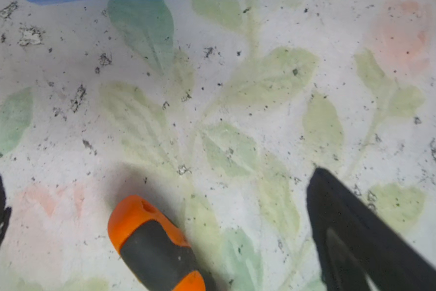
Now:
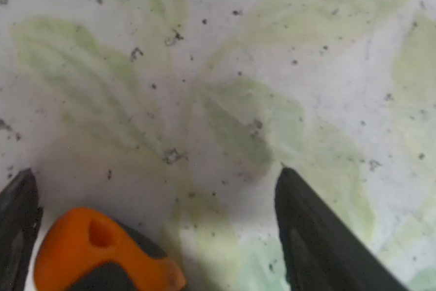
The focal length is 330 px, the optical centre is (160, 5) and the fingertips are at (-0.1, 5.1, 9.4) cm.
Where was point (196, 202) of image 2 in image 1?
[195, 201]
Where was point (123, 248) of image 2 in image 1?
[160, 216]
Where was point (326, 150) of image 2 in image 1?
[269, 169]
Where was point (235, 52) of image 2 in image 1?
[218, 106]
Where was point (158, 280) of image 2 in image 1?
[178, 237]
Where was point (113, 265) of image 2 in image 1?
[155, 222]
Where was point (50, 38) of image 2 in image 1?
[120, 94]
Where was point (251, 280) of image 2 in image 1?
[227, 259]
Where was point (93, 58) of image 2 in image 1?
[142, 106]
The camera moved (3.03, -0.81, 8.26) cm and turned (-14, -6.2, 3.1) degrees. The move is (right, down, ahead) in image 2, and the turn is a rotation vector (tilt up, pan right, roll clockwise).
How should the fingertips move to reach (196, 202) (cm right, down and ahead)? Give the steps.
Same point in image 1: (195, 201)
Lens distortion: small
With the camera's turn undone = (195, 201) rotated by (14, 6.2, -3.1) degrees = (234, 104)
Shift in y = 104 - 202 = -98 px
Pixels from centre = 104 - 5 = 99 px
Depth = (focal length * move down - pixels from centre * move ahead) / shift = (330 * (-0.81) - 99 * 8.26) / (-98) = (-267.3 - 817.74) / (-98) = -1085.04 / (-98) = 11.1 cm
Right of the camera ~ 1.2 cm
Down from the camera ~ 6.3 cm
From the fingertips = (right, down, depth) - fingertips = (1.2, 6.3, 11.1) - (-0.1, 5.1, 9.4) = (1.3, 1.2, 1.7) cm
Would closing now pinch that exact spot? maybe
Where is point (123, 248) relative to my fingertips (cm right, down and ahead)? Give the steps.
Same point in image 1: (160, 216)
Lens distortion: small
With the camera's turn undone = (160, 216) rotated by (14, 6.2, -3.1) degrees = (202, 116)
Shift in y = 116 - 248 = -132 px
Pixels from centre = 116 - 5 = 111 px
Depth = (focal length * move down - pixels from centre * move ahead) / shift = (330 * (-0.81) - 111 * 8.26) / (-132) = (-267.3 - 916.86) / (-132) = -1184.16 / (-132) = 9.0 cm
Right of the camera ~ -1.0 cm
Down from the camera ~ 6.2 cm
From the fingertips = (right, down, depth) - fingertips = (-1.0, 6.2, 9.0) - (-0.1, 5.1, 9.4) = (-0.9, 1.1, -0.4) cm
Would closing now pinch that exact spot? yes
